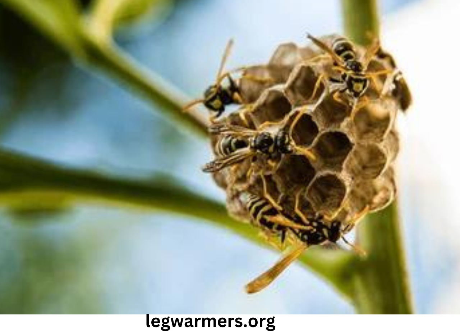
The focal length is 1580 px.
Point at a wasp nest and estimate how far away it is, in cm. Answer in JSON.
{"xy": [316, 135], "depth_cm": 20.0}
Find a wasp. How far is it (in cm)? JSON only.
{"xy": [306, 240], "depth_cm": 19.6}
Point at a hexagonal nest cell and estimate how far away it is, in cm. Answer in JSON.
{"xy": [293, 173], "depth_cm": 20.0}
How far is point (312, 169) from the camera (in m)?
0.200
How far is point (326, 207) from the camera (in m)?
0.198
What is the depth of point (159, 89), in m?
0.219
